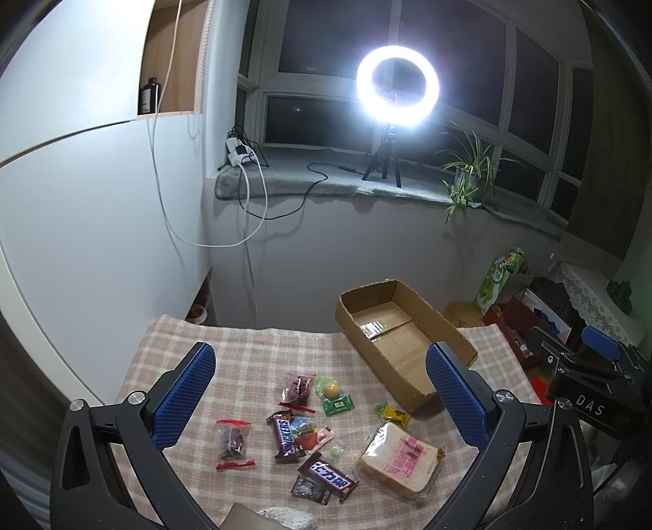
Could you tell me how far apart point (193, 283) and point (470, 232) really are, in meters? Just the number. 0.954
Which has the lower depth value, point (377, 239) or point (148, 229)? point (148, 229)
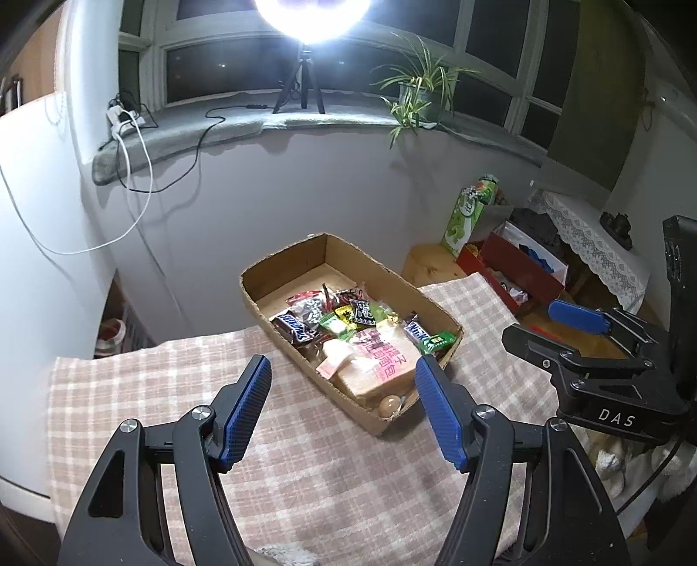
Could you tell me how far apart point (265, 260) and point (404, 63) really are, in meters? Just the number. 0.793
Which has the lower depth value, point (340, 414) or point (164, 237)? point (340, 414)
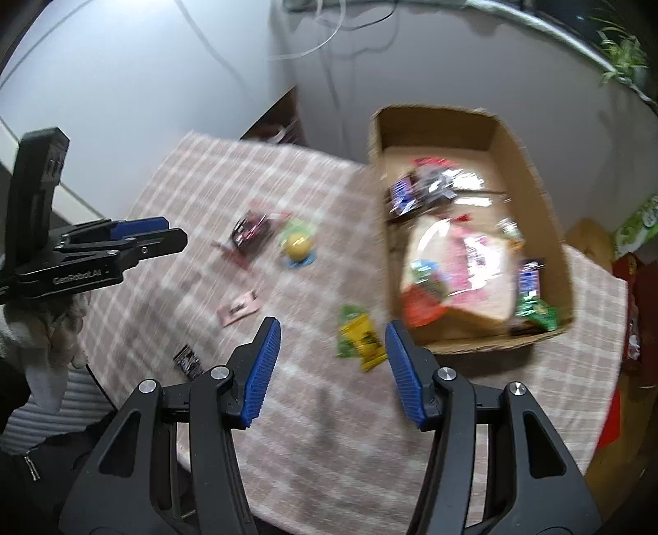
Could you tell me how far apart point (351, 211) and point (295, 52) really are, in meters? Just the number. 0.591
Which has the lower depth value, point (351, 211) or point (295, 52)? point (351, 211)
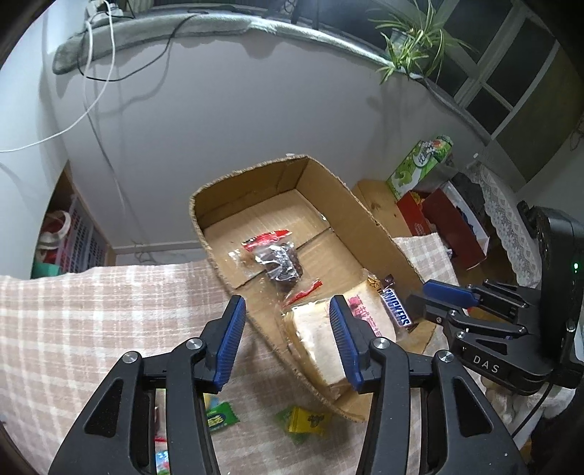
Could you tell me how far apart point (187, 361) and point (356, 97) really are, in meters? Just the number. 0.619
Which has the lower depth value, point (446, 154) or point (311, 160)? point (311, 160)
